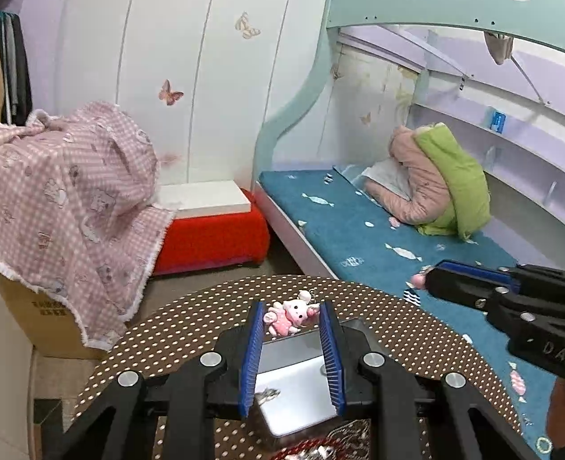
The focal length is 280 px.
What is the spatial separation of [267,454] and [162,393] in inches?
8.45

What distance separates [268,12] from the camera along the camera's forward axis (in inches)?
42.68

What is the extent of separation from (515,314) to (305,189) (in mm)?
1392

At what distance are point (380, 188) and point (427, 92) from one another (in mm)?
968

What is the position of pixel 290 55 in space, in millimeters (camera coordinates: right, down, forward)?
(38, -942, 1269)

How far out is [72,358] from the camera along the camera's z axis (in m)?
0.79

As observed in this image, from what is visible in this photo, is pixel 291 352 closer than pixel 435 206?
Yes

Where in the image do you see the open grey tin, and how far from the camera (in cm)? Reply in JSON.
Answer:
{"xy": [274, 436], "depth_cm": 16.8}

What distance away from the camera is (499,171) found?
47.77 inches

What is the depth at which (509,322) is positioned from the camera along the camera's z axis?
89 mm

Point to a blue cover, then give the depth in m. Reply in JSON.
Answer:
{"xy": [363, 237], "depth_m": 1.132}

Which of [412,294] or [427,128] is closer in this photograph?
[412,294]

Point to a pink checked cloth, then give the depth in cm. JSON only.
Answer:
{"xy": [64, 201], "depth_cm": 52.0}

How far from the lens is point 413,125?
177.2 centimetres

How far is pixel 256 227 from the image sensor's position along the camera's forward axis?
1354 millimetres

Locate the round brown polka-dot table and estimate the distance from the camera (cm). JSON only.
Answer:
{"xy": [184, 331], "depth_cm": 31.4}

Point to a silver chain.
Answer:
(354, 438)

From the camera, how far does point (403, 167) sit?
1360 mm

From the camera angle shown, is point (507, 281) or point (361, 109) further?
point (361, 109)

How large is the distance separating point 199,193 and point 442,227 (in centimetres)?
126.5

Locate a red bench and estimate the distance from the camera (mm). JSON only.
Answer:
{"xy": [211, 237], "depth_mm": 1265}

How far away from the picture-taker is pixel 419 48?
144.0 centimetres

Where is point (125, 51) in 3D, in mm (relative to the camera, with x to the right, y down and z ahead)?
(-740, -837, 924)
